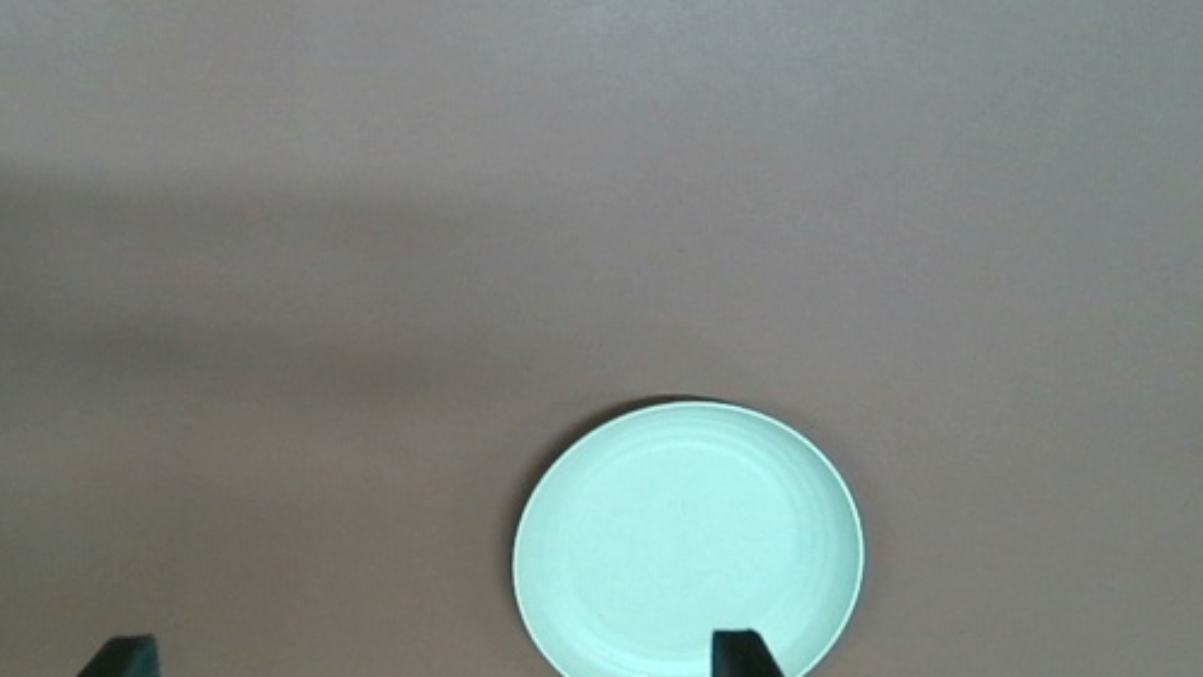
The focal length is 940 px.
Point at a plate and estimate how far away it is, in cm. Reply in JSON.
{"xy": [694, 521], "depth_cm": 61.4}
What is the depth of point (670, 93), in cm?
55.6
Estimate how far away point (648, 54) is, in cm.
55.1
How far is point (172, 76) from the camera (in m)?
0.562
